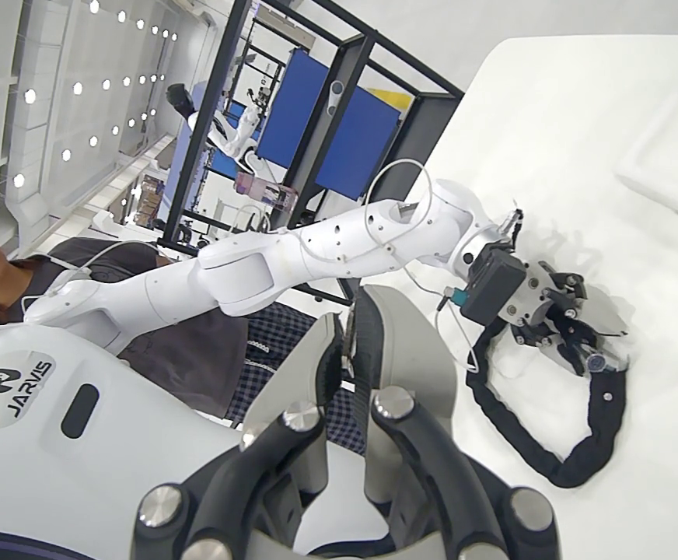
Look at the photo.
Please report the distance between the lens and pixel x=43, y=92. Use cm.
491.4 cm
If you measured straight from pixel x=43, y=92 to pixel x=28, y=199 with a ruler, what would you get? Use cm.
143.5 cm
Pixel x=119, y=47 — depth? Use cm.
568.3 cm
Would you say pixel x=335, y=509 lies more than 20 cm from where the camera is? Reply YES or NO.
YES
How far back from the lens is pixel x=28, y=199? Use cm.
526.2 cm
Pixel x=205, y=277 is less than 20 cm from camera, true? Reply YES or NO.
NO
